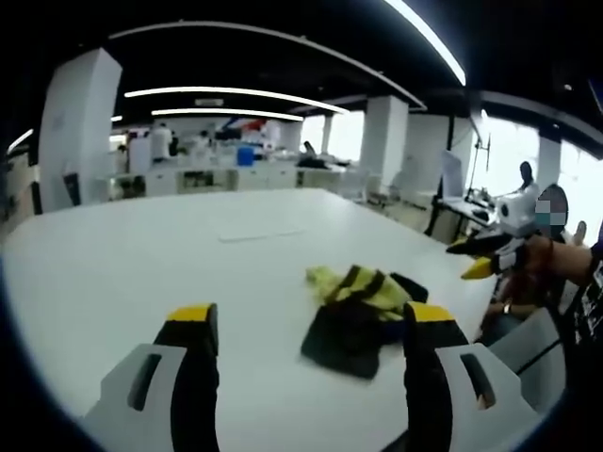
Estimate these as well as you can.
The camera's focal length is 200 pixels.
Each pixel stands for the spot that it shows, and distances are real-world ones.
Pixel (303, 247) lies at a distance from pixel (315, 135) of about 609.8 centimeters.
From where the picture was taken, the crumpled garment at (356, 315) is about 26.6 centimeters away.
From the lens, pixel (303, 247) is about 55.5 centimeters away.
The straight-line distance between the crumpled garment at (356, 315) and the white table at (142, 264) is 48.1 centimeters.
